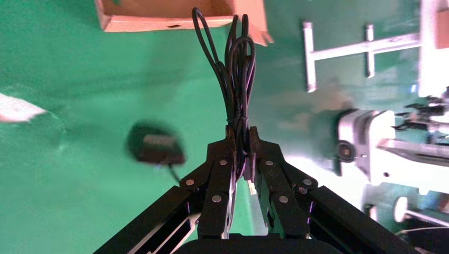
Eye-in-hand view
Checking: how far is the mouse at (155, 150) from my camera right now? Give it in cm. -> 34.6 centimeters
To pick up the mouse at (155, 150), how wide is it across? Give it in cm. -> 5.9 centimeters
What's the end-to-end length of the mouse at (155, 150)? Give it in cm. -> 9.0 centimeters
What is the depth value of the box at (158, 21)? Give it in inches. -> 11.1 inches
